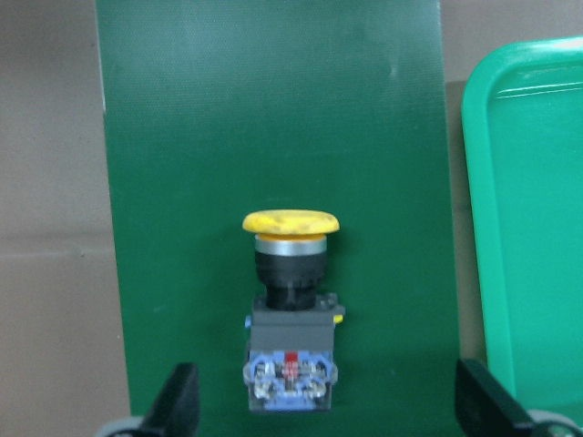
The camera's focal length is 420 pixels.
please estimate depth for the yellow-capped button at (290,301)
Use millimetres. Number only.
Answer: 165
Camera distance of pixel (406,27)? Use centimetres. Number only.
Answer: 18.4
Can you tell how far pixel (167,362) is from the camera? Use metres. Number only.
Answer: 0.183
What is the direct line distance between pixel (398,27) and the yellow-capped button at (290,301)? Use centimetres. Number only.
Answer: 12.7
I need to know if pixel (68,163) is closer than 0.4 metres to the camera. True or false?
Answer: True.
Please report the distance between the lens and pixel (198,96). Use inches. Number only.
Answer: 7.1
